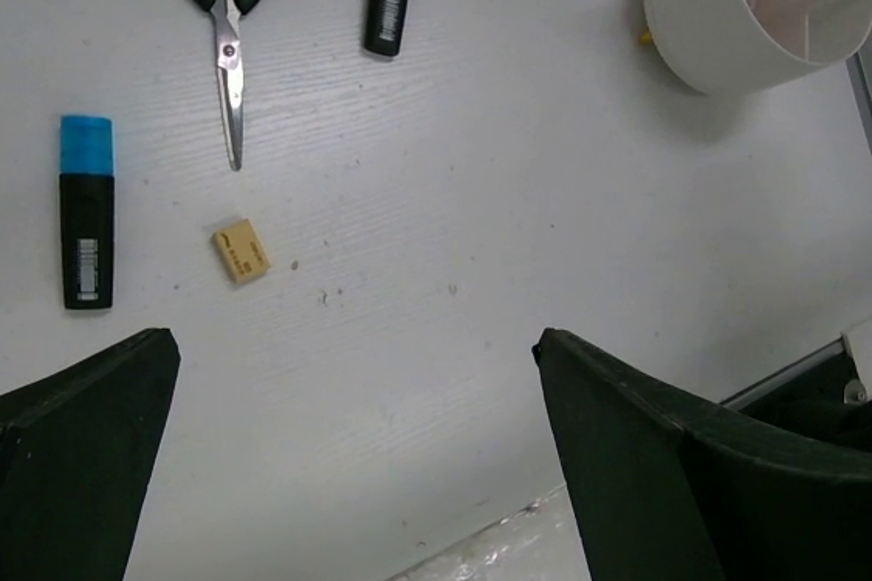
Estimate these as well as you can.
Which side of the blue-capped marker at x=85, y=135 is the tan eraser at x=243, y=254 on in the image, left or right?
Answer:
right
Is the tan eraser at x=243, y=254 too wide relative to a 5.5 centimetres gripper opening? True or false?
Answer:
false
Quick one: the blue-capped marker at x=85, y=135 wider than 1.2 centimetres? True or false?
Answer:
true
